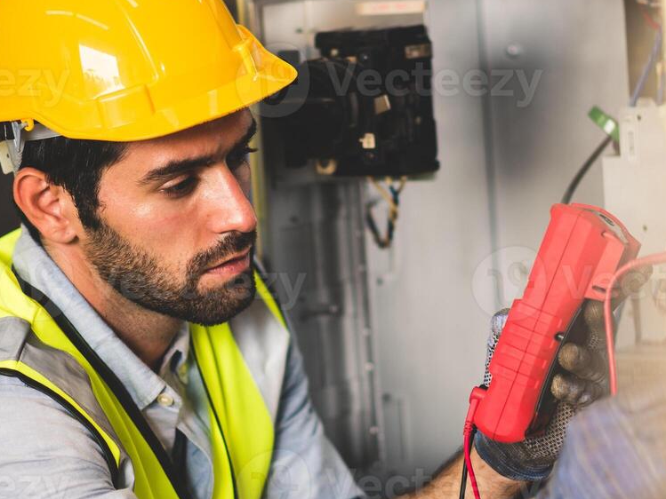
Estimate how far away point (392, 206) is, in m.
1.764
